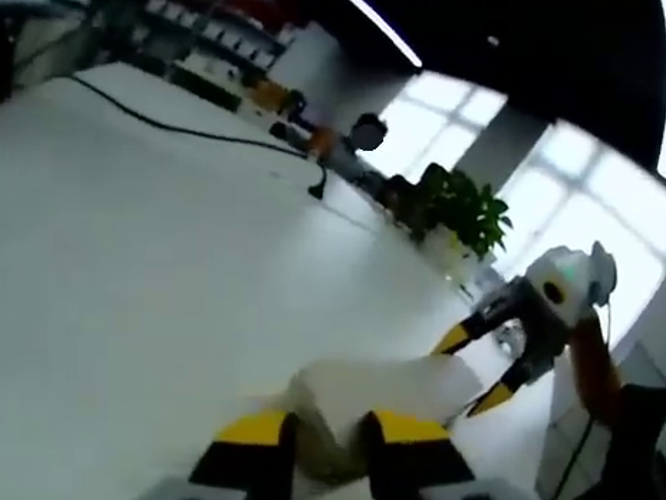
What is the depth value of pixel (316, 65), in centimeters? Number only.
444.5
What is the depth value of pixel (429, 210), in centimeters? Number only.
106.6
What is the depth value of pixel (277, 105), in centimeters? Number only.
265.6
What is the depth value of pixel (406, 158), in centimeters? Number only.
353.7
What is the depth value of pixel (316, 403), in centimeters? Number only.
10.6
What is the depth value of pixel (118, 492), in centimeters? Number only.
4.9
